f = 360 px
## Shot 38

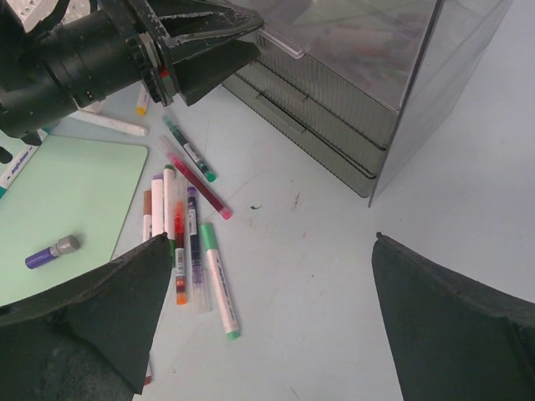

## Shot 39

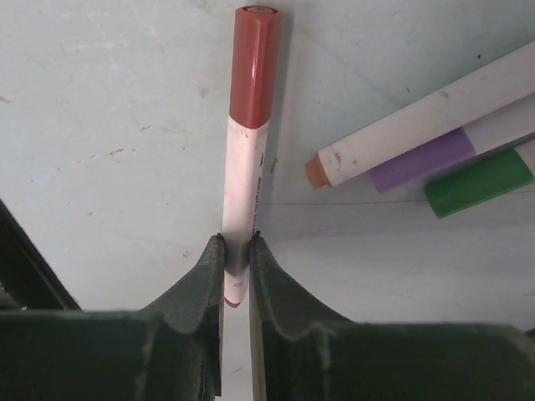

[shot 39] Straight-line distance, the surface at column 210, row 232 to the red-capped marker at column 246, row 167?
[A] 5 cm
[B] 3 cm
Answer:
[A] 5 cm
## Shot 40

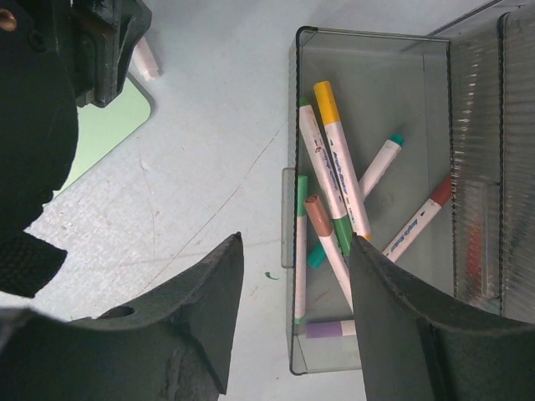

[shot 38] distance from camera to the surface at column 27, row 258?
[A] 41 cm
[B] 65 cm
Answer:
[A] 41 cm
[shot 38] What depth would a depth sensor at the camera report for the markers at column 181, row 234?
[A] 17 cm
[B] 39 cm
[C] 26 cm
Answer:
[B] 39 cm
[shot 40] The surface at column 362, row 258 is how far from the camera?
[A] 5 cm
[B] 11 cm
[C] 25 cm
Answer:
[B] 11 cm
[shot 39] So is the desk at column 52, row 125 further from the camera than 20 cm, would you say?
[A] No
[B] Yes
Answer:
[A] No
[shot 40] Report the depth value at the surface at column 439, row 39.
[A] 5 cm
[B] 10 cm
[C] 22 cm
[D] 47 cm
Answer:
[C] 22 cm
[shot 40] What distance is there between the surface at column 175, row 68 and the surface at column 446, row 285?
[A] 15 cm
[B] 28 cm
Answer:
[B] 28 cm
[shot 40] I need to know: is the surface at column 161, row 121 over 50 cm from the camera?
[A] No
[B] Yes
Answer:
[A] No
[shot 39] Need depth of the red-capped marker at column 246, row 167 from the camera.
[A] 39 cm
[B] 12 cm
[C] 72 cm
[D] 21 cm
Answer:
[B] 12 cm
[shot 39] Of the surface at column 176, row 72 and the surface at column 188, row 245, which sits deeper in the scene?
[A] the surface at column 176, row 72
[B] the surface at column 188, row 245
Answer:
[B] the surface at column 188, row 245
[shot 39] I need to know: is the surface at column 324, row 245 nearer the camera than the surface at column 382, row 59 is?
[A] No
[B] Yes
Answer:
[A] No
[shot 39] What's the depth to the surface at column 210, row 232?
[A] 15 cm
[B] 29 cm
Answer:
[A] 15 cm
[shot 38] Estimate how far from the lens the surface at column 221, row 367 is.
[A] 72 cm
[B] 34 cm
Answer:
[B] 34 cm
